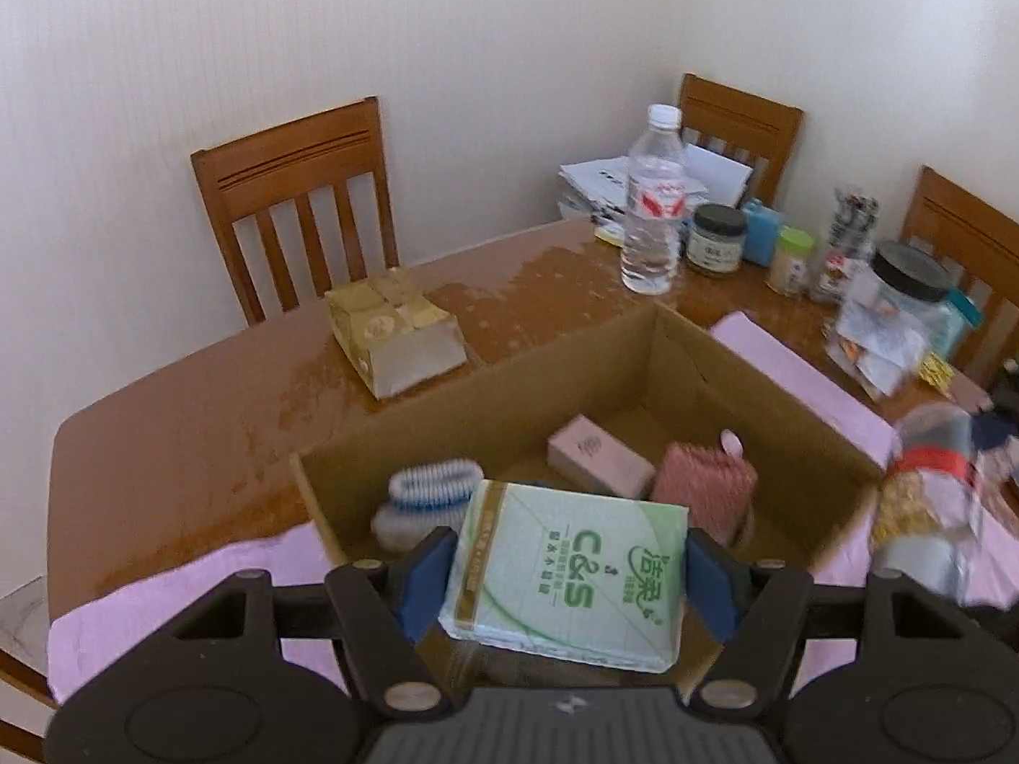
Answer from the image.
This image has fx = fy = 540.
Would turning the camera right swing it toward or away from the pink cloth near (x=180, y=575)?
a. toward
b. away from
b.
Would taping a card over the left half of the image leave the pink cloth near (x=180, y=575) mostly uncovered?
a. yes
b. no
b.
